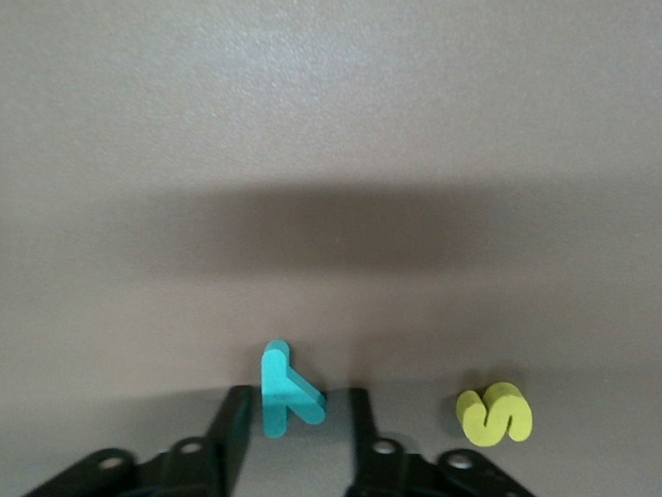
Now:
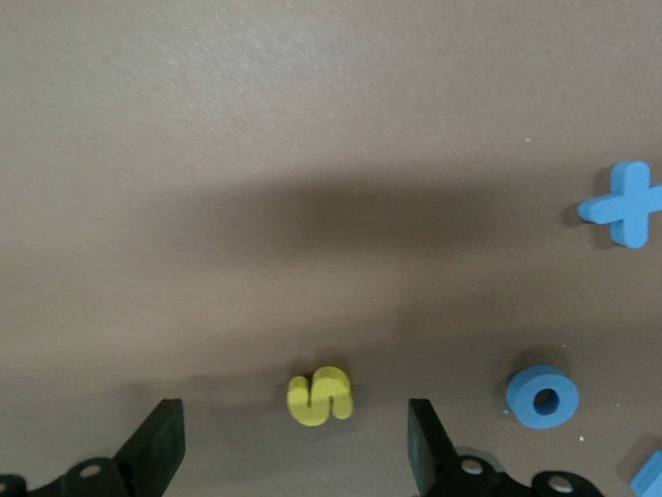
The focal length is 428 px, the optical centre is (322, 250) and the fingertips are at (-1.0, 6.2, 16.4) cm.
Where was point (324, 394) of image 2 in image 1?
[503, 412]
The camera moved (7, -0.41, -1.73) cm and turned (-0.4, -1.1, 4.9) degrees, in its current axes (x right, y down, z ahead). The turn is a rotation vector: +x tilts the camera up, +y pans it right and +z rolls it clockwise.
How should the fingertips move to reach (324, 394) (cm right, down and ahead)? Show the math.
In image 1: (503, 412)
Lens distortion: small
Without the rotation = (503, 412) rotated by (0.4, 1.1, -4.9) degrees = (525, 393)
Disparity in x = 525 - 324 = 201 px
Pixels from centre = 525 - 322 = 203 px
Depth = (focal length × move right - pixels from centre × move ahead) / disparity = (428 × 7 - 203 × (-1.73)) / 201 = (2996 - (-351.19)) / 201 = 3347.19 / 201 = 16.7 cm
Right of the camera = (x - centre x) × depth / focal length = (324 - 322) × 16.7 / 428 = 0.1 cm
Down from the camera = (y - centre y) × depth / focal length = (394 - 250) × 16.7 / 428 = 5.6 cm
From the fingertips = (right, down, depth) - fingertips = (0.1, 5.6, 16.7) - (-1.0, 6.2, 16.4) = (1.1, -0.6, 0.3) cm
Between the fingers? yes
